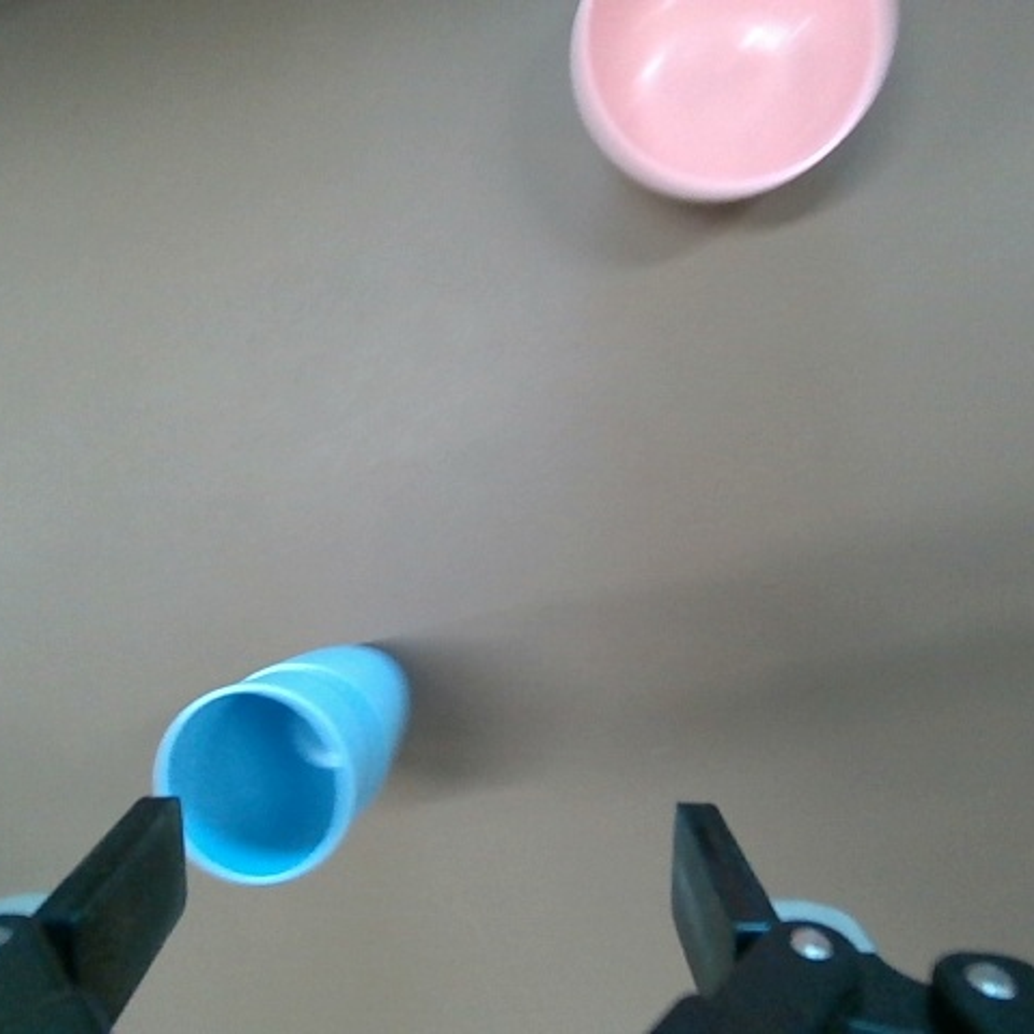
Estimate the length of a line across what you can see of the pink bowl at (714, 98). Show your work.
True size ≈ 12.8 cm
Edges: (578, 100), (871, 100)
Size in pixels = 871 - 578 = 293 px
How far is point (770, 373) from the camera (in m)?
0.430
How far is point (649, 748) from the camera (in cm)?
45.5
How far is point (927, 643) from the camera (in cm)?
43.1
